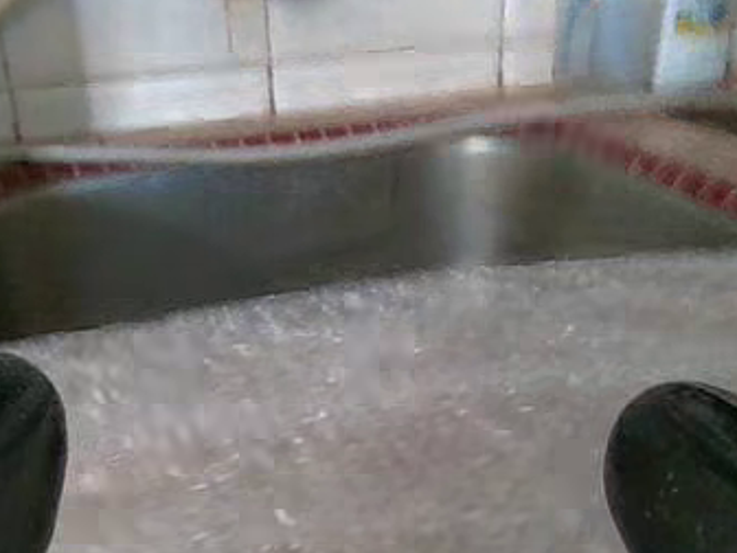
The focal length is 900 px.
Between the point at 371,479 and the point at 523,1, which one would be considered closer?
the point at 371,479

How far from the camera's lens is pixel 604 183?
58.8 cm

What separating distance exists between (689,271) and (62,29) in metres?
0.487

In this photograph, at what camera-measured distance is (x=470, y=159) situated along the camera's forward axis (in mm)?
656

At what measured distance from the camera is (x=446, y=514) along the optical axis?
0.195 meters

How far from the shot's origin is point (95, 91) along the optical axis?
0.652m

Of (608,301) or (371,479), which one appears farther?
(608,301)

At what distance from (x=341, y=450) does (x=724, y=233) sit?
0.346 metres

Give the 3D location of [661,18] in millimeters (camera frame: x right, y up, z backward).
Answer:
(215, 189, -695)

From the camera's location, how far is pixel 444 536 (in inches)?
7.44

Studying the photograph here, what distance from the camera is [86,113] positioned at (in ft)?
2.149

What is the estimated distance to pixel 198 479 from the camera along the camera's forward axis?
20.7cm

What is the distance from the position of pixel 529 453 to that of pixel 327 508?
5.3 centimetres

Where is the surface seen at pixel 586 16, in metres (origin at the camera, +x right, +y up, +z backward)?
(0.152, 0.182, -0.659)

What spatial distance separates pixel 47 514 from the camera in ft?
0.301

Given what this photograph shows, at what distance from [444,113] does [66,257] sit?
0.971ft

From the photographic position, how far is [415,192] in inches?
26.07

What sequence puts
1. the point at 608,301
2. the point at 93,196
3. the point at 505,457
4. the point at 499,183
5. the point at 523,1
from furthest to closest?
the point at 523,1 → the point at 499,183 → the point at 93,196 → the point at 608,301 → the point at 505,457

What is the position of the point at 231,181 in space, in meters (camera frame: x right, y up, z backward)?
(-0.096, 0.065, -0.614)

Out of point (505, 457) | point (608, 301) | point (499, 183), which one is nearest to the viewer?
point (505, 457)

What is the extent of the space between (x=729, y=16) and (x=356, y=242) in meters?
0.346

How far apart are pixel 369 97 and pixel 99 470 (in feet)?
1.825

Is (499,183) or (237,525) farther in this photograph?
(499,183)
